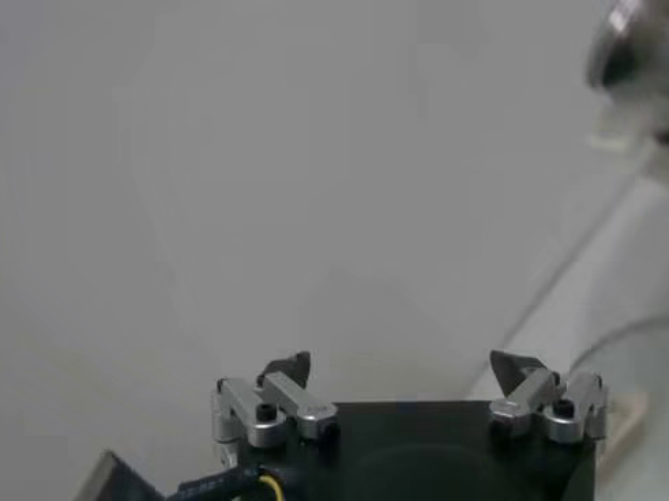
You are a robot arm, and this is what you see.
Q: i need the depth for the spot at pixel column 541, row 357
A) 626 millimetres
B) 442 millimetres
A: A)
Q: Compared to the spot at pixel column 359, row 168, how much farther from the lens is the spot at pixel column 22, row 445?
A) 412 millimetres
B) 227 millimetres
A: B)
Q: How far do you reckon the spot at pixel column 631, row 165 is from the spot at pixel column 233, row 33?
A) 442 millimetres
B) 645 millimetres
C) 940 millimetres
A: B)
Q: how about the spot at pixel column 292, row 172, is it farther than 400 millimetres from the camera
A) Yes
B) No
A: A)
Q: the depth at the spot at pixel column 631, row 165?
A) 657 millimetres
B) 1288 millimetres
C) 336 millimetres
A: A)
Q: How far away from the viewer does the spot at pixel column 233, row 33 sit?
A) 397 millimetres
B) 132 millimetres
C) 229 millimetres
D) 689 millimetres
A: D)
